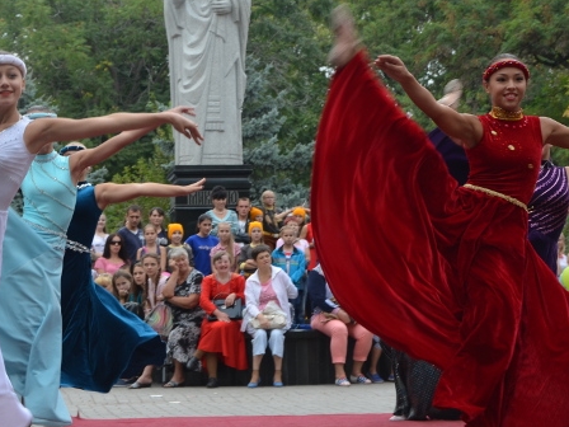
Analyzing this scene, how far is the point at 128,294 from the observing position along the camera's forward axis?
17.1 meters

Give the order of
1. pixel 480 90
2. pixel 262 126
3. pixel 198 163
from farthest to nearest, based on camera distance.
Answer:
pixel 480 90 > pixel 262 126 > pixel 198 163

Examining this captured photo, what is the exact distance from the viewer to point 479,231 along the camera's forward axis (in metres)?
7.87

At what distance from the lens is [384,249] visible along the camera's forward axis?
799cm

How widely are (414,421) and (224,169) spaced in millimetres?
13184

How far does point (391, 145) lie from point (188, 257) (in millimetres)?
9529

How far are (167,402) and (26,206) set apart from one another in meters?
4.37

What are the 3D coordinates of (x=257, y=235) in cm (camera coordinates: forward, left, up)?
(1775, 33, -27)

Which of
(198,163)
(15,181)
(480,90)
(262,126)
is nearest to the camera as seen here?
(15,181)

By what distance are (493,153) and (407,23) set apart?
42931mm

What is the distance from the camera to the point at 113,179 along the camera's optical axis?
121 ft

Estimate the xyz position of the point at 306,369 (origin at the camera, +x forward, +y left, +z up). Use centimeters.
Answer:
(1675, -25, -178)

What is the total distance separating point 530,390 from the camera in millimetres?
7595

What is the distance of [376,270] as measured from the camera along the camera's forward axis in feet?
26.1

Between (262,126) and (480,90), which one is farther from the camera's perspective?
(480,90)

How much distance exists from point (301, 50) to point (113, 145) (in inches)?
1524

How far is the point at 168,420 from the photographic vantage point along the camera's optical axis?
12.0 metres

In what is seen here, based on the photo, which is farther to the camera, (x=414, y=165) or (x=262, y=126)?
(x=262, y=126)

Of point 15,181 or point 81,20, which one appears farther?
point 81,20

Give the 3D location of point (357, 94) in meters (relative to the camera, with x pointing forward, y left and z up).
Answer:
(7.70, -0.38, 0.62)

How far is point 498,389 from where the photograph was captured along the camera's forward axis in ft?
24.9

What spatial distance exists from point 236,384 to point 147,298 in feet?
4.92

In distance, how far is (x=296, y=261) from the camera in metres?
17.3
